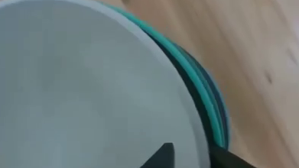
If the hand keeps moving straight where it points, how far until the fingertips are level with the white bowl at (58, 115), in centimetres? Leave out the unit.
5.0
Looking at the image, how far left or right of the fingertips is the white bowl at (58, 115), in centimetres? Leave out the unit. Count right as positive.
-7.8
